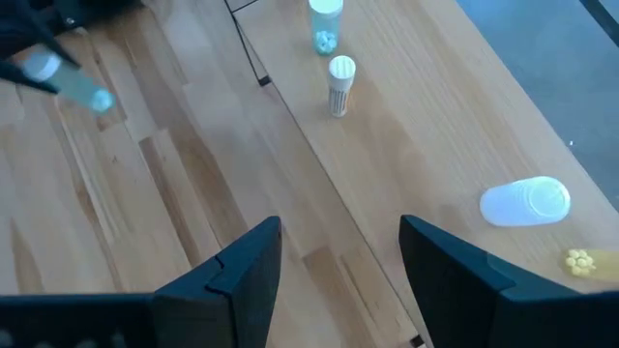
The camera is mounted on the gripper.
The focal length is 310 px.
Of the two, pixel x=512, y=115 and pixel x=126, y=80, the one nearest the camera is pixel x=512, y=115.
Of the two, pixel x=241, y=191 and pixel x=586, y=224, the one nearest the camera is pixel x=586, y=224.
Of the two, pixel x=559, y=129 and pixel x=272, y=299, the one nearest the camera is pixel x=272, y=299.
